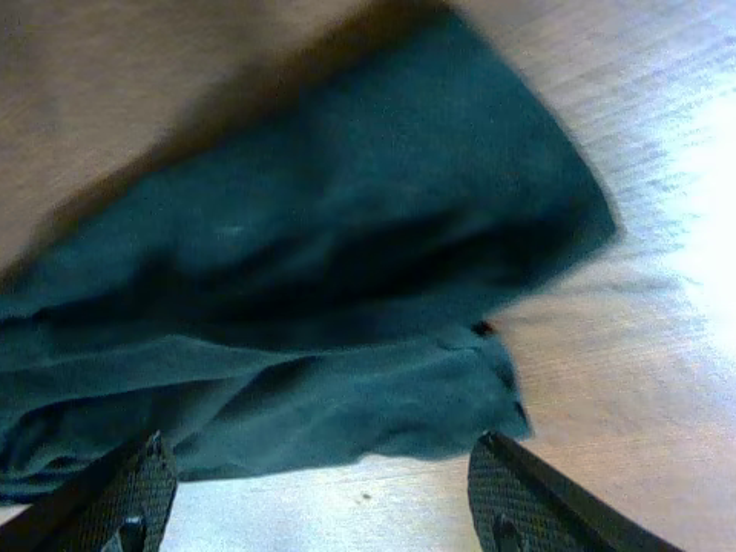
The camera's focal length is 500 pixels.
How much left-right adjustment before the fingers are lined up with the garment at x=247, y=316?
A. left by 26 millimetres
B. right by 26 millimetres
A. left by 26 millimetres
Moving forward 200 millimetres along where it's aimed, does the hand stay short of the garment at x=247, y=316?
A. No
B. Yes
A. No
